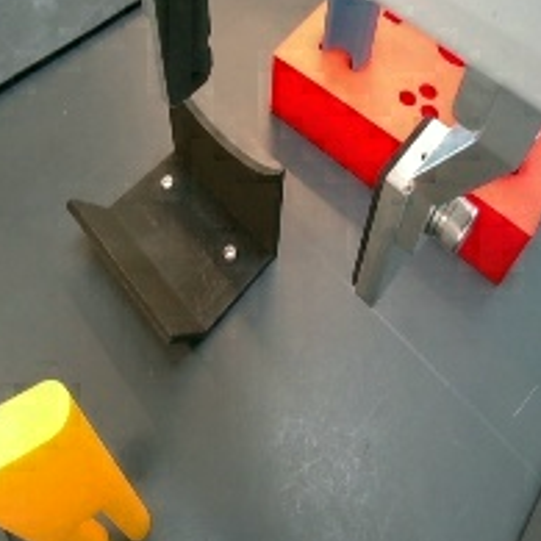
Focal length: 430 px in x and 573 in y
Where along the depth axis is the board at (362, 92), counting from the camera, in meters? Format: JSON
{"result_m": 0.356}
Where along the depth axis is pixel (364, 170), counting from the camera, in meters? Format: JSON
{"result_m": 0.375}
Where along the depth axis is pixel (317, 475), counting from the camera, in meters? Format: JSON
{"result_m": 0.278}
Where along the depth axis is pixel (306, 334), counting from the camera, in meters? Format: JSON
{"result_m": 0.319}
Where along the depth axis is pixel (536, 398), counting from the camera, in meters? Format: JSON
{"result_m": 0.309}
